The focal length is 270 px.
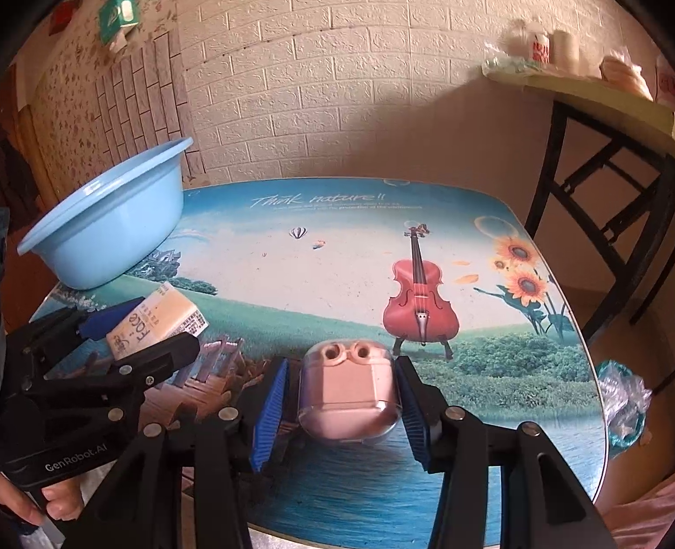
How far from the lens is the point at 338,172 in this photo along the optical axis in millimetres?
755

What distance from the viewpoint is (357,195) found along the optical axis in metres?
0.291

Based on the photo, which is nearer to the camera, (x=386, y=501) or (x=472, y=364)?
(x=386, y=501)

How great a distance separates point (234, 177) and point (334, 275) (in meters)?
0.810

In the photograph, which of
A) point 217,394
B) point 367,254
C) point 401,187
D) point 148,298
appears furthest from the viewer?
point 401,187

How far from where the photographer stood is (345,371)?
0.099 metres

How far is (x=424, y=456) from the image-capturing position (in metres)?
0.062

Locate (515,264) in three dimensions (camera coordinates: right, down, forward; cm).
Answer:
(14.8, -1.1, 18.8)

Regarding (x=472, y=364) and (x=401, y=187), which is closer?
(x=472, y=364)

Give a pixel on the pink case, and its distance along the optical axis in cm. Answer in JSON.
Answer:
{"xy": [349, 393], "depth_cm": 9.2}

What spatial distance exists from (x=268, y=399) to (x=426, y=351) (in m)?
0.089

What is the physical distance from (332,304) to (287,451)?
0.092 metres

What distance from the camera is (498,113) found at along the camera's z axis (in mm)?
517

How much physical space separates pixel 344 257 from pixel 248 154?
0.736 meters

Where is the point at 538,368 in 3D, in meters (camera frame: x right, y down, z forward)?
(0.116, 0.052, 0.115)

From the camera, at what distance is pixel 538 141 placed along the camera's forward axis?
0.519 metres

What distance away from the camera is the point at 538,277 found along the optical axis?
0.569ft

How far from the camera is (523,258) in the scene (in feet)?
0.635
